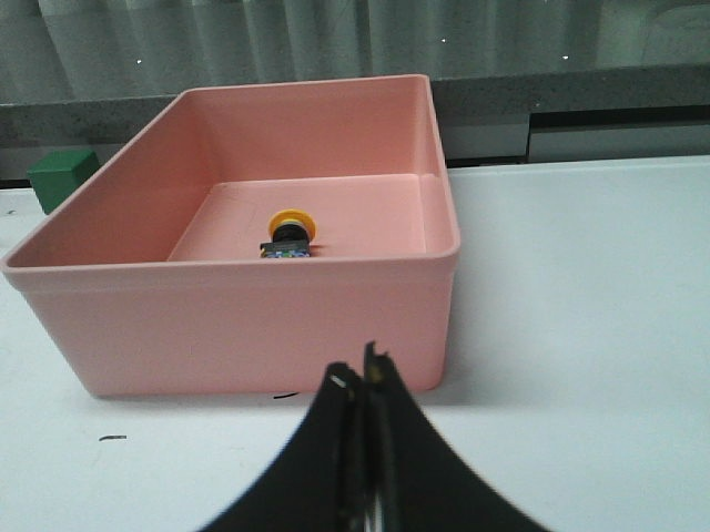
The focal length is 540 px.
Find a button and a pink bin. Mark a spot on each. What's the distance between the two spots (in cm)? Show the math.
Button: at (292, 231), depth ≈ 42.4 cm
Pink bin: at (245, 323), depth ≈ 29.4 cm
Difference in the image plane ≈ 5.6 cm
Depth difference = 42.4 - 29.4 = 13.0 cm
Total distance = √(difference in the image plane² + depth difference²) = √(5.6² + 13.0²) = 14.2 cm
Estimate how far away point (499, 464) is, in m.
0.279
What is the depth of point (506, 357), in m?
0.342
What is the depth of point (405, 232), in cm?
47.3
